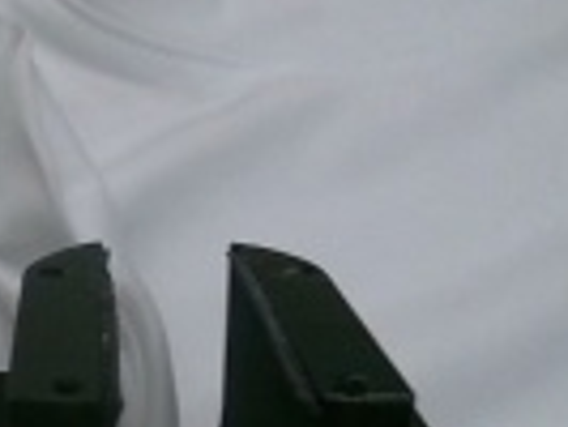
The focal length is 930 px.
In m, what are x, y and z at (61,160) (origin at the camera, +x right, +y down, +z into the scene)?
(-0.031, -0.007, 0.126)

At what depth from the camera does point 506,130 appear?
18.5 cm

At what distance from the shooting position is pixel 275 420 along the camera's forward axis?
0.268ft

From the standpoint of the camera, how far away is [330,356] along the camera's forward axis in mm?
80

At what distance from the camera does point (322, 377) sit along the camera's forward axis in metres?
0.076

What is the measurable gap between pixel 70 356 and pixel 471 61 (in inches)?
5.23

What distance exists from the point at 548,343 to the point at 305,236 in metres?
0.044

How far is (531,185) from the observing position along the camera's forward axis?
0.180 metres

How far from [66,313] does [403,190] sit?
9.4 centimetres

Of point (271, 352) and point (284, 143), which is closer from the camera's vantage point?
point (271, 352)

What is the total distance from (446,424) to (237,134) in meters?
0.057

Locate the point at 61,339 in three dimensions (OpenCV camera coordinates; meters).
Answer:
(-0.019, 0.011, 0.078)

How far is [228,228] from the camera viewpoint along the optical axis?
149 mm

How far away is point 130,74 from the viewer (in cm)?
15.5

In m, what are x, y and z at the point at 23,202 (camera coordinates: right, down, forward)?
(-0.034, -0.002, 0.119)

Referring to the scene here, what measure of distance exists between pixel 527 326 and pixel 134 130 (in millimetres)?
72

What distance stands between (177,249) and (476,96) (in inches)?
2.84

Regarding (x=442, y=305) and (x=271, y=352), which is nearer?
(x=271, y=352)

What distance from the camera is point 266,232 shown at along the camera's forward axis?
0.497 ft

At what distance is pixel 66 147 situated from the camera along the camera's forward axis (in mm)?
129
